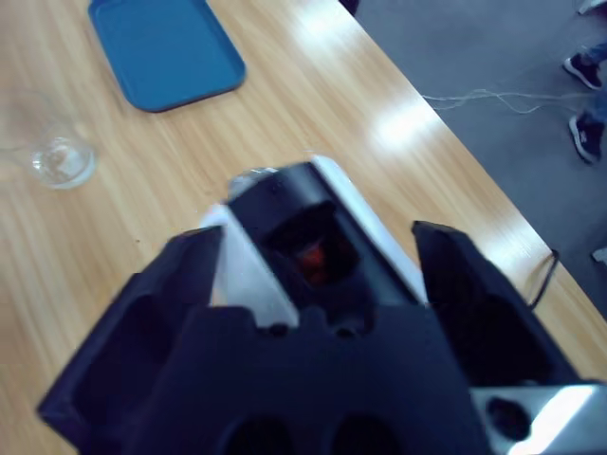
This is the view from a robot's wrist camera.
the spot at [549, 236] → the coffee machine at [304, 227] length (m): 1.68
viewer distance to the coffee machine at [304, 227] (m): 0.13
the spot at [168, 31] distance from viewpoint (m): 0.41
